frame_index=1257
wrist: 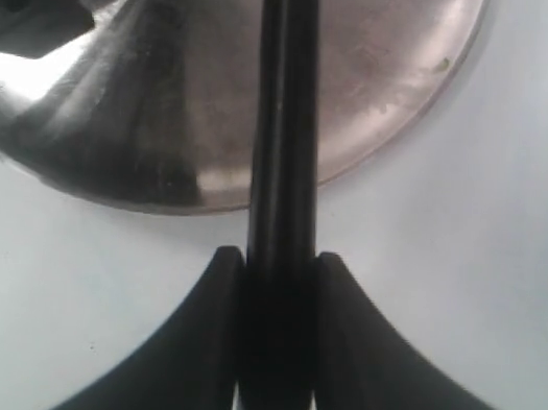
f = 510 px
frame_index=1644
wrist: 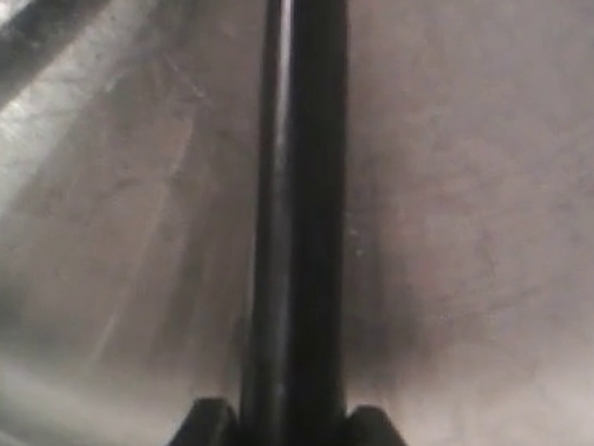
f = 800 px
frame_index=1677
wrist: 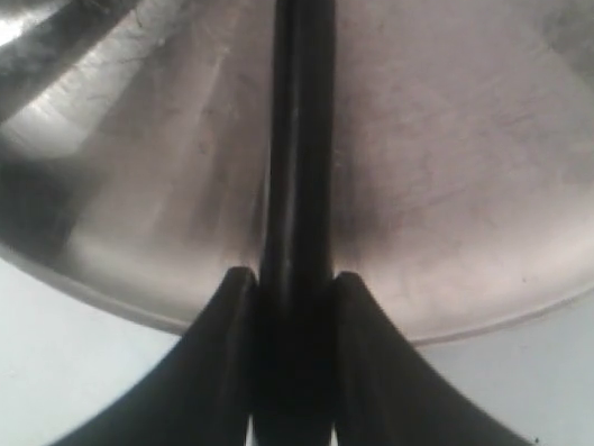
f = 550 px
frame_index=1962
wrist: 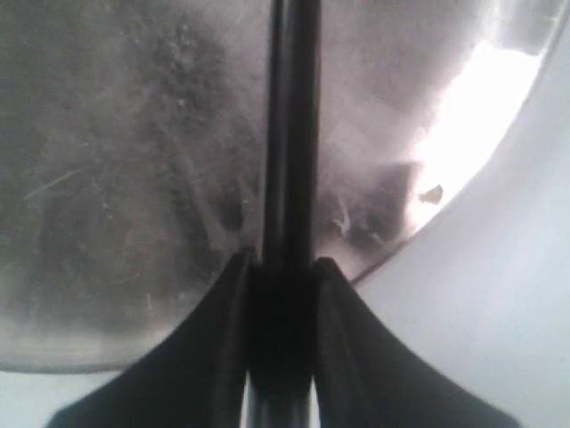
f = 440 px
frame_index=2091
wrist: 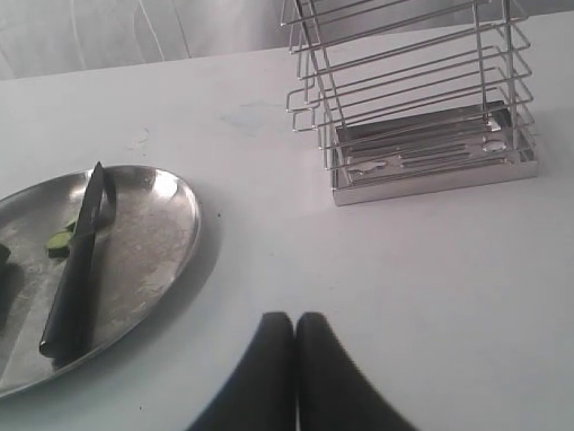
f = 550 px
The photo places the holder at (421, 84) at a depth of 0.556 metres.
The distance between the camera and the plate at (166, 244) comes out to 0.409 metres.
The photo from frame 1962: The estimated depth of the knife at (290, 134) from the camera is 0.109 metres.
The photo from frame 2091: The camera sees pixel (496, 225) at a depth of 0.362 metres.
